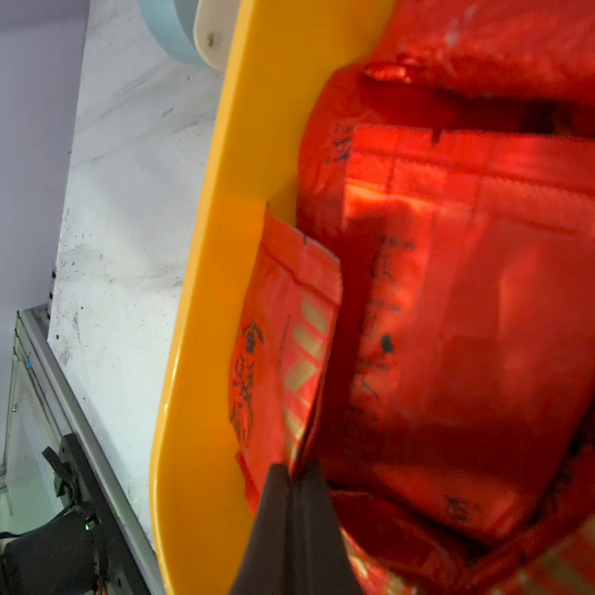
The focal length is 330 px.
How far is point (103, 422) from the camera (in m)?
0.311
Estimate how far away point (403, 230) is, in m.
0.072
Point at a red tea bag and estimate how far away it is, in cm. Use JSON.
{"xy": [510, 238], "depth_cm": 6.2}
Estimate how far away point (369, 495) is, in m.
0.099
